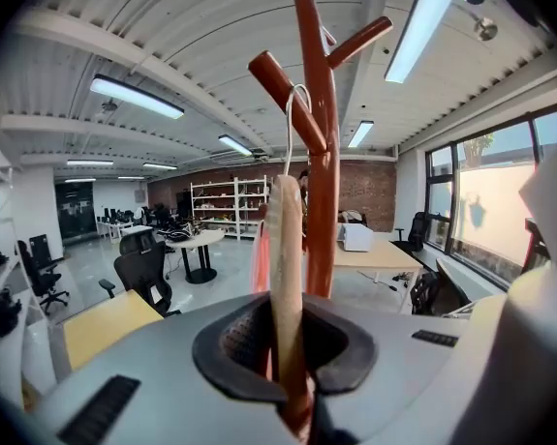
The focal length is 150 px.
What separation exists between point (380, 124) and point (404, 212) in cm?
268.4

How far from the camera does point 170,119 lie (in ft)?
6.600

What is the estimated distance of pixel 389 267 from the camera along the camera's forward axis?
1198 mm

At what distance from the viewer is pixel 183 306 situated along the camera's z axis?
1.628m

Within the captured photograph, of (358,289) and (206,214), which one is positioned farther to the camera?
(206,214)

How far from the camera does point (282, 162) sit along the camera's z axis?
4.450m

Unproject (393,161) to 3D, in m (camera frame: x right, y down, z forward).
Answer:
(3.623, -1.947, 3.734)

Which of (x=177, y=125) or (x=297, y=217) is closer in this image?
(x=297, y=217)

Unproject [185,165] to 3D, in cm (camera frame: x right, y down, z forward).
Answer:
(-348.7, -214.3, 478.3)

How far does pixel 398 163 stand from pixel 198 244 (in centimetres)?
576.0

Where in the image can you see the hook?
[290,133]

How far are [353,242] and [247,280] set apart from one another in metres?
1.769

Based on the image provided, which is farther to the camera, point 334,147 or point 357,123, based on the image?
point 357,123

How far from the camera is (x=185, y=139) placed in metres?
3.014

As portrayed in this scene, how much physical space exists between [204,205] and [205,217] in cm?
44.6

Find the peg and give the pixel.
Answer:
(266, 75)

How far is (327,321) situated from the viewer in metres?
0.072

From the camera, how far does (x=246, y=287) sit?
216.4 centimetres

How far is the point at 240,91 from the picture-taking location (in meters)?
1.653
